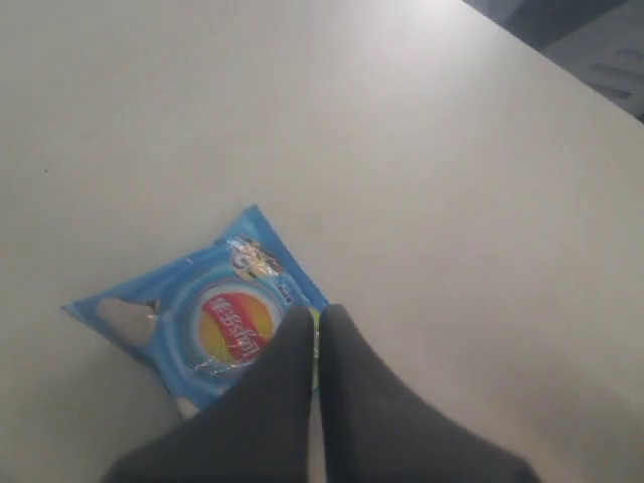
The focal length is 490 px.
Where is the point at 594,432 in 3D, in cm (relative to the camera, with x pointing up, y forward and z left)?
(-15.9, 37.5, -20.5)

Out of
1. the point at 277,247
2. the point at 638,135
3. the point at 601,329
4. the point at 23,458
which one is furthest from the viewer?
the point at 638,135

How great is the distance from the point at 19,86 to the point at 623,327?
1.735ft

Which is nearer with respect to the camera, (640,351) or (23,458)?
(23,458)

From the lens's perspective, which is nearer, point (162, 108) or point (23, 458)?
point (23, 458)

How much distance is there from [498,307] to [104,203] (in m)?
0.313

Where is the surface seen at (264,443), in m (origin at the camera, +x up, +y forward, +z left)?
(-0.028, 0.062, 0.007)

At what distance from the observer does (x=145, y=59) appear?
16.78 inches

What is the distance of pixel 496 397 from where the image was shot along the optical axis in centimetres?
36.5

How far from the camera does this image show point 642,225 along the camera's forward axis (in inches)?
19.82

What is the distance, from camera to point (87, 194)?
35.2 centimetres

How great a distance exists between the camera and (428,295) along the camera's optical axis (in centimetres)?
39.0

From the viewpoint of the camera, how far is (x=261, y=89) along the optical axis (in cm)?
44.8

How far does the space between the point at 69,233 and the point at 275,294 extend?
14.5 centimetres

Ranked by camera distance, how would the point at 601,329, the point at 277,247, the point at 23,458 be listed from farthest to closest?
the point at 601,329, the point at 277,247, the point at 23,458

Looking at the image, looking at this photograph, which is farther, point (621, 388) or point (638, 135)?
point (638, 135)

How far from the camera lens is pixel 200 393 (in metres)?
0.282

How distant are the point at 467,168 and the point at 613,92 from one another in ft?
4.491

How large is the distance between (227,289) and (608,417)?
30.8cm

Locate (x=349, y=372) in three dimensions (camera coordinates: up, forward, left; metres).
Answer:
(-0.026, 0.084, -0.005)

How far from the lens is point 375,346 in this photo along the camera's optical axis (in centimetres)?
35.6

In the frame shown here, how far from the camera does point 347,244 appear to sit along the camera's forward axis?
39.3 cm

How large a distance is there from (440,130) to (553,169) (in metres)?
0.127
